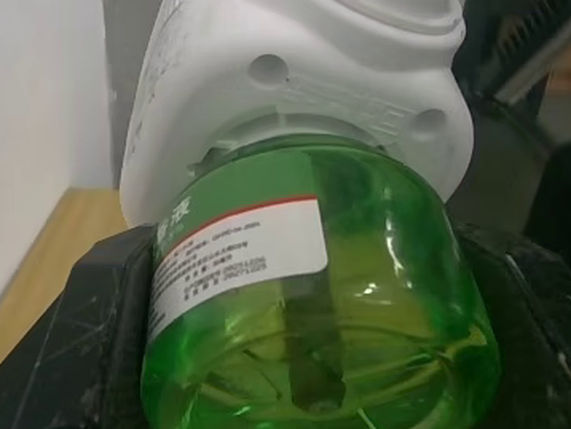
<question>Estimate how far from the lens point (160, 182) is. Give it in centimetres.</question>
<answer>Point (160, 182) lies at roughly 9.9 cm from the camera.</answer>
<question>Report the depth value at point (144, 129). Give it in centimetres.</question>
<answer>Point (144, 129) has a depth from the camera of 9.5 cm.</answer>
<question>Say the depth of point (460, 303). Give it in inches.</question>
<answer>The distance between the lens and point (460, 303) is 2.8 in.</answer>
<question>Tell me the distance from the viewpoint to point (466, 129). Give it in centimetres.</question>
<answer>The range from the camera to point (466, 129) is 9.6 cm.</answer>
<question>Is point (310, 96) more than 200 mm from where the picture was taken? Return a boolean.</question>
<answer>false</answer>
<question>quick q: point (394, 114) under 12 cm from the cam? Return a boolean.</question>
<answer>true</answer>
